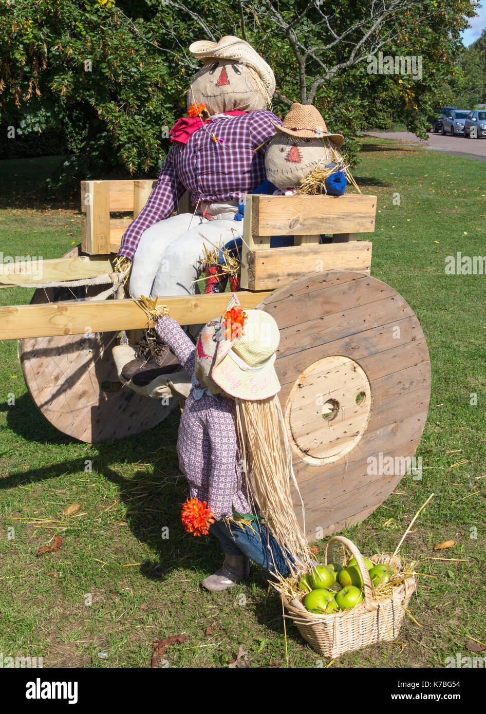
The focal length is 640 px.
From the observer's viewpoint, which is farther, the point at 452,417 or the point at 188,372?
the point at 452,417

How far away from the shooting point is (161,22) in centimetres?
1105

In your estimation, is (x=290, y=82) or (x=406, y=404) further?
(x=290, y=82)

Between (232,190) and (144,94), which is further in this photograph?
(144,94)

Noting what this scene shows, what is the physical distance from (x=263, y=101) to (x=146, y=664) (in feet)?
10.2

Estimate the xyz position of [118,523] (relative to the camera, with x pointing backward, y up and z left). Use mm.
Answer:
(-3654, -945, 705)

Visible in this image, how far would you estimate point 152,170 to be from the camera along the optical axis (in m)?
14.0

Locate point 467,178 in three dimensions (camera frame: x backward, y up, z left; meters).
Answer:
(-18.02, 5.00, -6.29)

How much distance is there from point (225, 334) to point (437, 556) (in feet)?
5.87

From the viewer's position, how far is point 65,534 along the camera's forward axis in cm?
354

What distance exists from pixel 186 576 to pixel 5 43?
10818 millimetres

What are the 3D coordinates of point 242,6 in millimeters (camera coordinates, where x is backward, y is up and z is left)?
(-9258, 5051, 4)

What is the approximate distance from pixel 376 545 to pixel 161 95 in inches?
383

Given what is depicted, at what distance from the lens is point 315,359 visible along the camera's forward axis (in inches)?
119

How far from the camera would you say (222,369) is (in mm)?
2453

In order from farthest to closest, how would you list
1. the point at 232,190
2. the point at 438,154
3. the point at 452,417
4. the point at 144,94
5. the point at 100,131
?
the point at 438,154 → the point at 100,131 → the point at 144,94 → the point at 452,417 → the point at 232,190

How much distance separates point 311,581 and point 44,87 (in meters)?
11.7

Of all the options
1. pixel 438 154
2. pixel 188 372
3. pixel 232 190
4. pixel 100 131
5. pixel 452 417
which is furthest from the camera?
pixel 438 154

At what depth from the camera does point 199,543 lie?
3.44 meters

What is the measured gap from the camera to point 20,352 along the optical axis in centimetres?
414

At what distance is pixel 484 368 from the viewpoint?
5.74m
